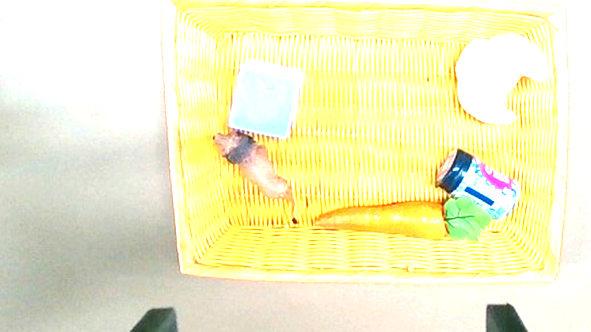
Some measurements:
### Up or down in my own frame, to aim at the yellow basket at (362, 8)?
up

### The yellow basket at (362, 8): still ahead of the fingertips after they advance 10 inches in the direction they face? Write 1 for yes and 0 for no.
1

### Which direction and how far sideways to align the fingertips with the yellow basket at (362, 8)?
right 0.3 inches

